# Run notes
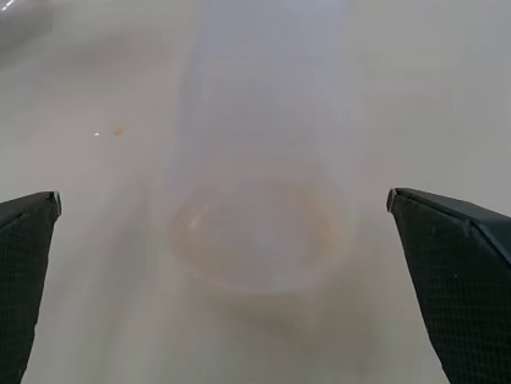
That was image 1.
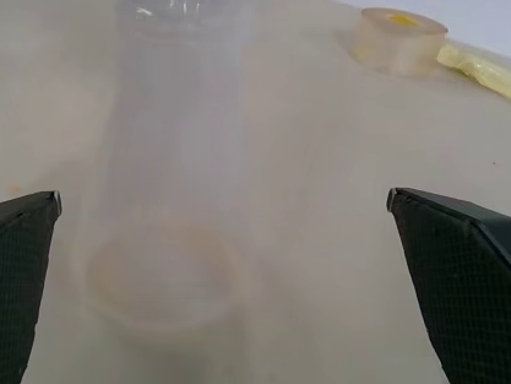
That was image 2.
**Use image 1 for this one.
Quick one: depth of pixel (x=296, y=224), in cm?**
It's about 21.9 cm away.

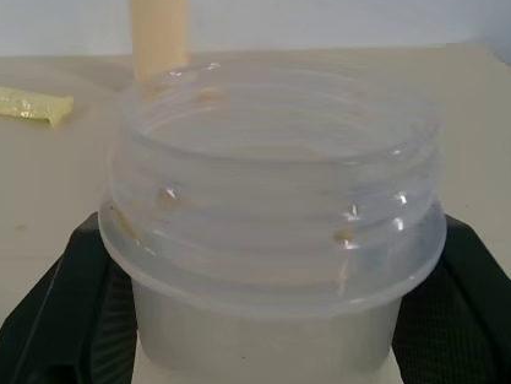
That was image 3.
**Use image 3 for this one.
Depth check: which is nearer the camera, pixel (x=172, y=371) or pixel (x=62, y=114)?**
Closer: pixel (x=172, y=371)

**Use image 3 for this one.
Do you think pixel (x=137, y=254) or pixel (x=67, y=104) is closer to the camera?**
It's pixel (x=137, y=254).

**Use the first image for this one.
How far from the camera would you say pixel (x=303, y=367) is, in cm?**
16.1 cm or so.

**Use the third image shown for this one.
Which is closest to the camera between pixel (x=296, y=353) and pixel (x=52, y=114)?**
Pixel (x=296, y=353) is nearer.

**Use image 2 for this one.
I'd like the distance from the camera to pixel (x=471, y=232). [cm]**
Looks like 7.8 cm.

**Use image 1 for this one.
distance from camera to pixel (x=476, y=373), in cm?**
7.6 cm.

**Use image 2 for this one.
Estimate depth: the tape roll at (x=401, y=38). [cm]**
Roughly 52.6 cm.

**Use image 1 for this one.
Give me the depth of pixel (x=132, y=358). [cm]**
That's 16.3 cm.

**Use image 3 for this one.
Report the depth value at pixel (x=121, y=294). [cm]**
It's 6.8 cm away.

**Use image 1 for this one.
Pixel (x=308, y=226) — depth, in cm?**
21.8 cm or so.

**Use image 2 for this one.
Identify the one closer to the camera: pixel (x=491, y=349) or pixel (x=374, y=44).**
Closer: pixel (x=491, y=349)

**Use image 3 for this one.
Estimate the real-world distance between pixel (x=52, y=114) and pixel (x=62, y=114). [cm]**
1.2 cm or so.

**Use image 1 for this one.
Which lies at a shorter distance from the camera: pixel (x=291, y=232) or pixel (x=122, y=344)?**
It's pixel (x=122, y=344).

